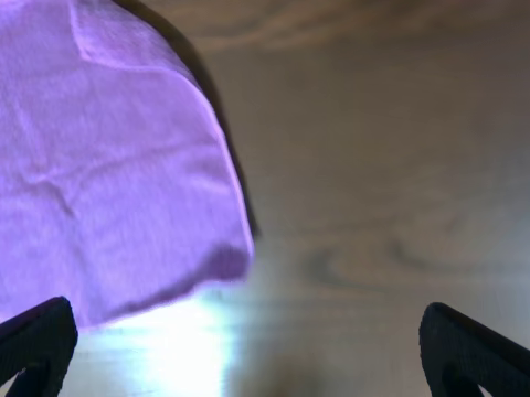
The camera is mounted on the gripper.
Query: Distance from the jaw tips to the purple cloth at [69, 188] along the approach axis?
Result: 8.8in
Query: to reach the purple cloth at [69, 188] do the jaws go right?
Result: no
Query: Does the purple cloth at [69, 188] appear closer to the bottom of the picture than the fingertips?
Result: no
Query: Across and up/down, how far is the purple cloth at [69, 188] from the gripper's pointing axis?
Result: 6.3in to the left / 2.2in down
